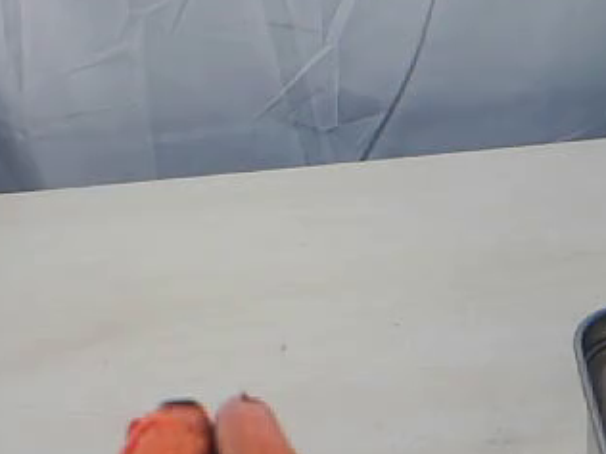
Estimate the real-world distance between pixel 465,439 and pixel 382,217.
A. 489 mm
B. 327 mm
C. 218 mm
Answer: C. 218 mm
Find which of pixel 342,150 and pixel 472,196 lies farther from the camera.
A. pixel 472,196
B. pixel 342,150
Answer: B. pixel 342,150
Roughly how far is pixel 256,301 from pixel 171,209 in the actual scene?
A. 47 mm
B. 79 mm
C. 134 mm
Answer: C. 134 mm
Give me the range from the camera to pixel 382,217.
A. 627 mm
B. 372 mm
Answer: A. 627 mm
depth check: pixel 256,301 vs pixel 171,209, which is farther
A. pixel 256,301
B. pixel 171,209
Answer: B. pixel 171,209
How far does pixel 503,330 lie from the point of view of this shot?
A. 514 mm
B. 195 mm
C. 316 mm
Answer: A. 514 mm
